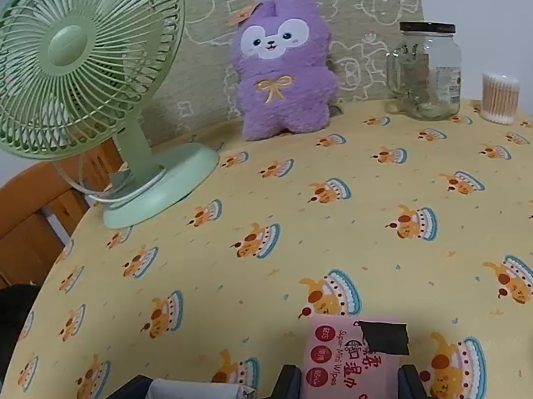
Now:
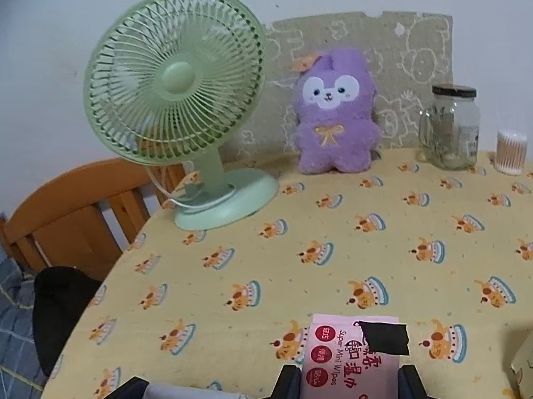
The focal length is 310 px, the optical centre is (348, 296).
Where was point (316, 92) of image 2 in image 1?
[256, 42]
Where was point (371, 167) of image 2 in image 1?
[330, 124]
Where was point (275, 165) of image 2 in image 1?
[217, 136]
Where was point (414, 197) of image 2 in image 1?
[387, 154]
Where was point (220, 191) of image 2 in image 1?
[148, 175]
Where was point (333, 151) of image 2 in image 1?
[280, 108]
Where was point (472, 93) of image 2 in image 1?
[450, 28]
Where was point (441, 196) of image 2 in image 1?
[422, 150]
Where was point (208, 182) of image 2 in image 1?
[134, 167]
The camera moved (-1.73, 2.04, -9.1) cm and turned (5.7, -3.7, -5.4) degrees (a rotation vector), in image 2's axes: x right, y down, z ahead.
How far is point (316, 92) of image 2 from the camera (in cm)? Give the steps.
In image 1: (256, 42)
Lens distortion: too large to triangulate
Depth by eye ≈ 40.3 cm
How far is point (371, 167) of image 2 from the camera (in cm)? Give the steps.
In image 1: (330, 124)
Lens distortion: too large to triangulate
Depth by eye ≈ 47.6 cm
